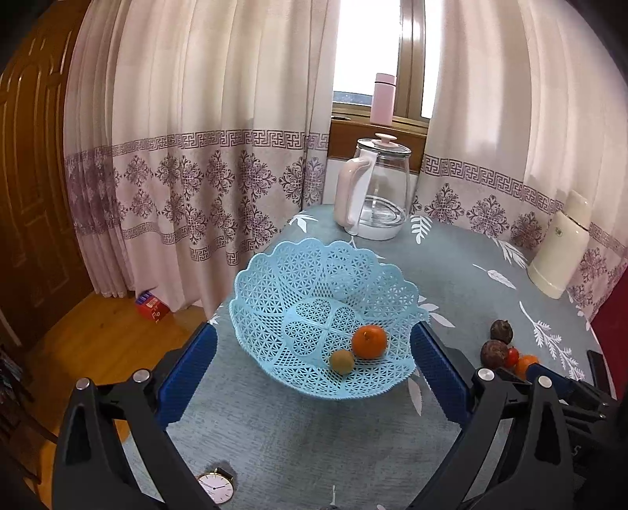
The estimated depth of pixel (328,429) from the camera is 18.0 cm.
The camera depth at pixel (251,460) is 14.5 cm.
From where the picture was taken, pixel (318,295) is about 32.6 cm away.
Pixel (493,356) is at a depth of 22.6 cm.
Checking pixel (244,380) against pixel (300,193), the one with less depth is pixel (244,380).
The direct distance between pixel (244,380) and pixel (300,193) works out to 56.5 cm.
Pixel (493,356) and pixel (409,137) sit about 57.4 cm from each other.
The range from the camera to pixel (409,137) is 56.9 cm.
